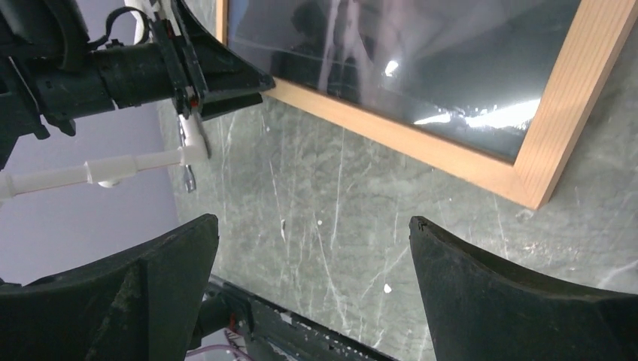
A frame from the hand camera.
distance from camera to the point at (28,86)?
The depth is 0.269 metres.
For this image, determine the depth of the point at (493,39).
It's 0.203 metres away.
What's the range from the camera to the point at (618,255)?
0.175 metres from the camera.
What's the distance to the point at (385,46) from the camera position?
It's about 0.259 metres away.
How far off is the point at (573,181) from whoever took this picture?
Depth: 0.185 metres.
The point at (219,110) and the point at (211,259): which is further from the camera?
The farther one is the point at (219,110).
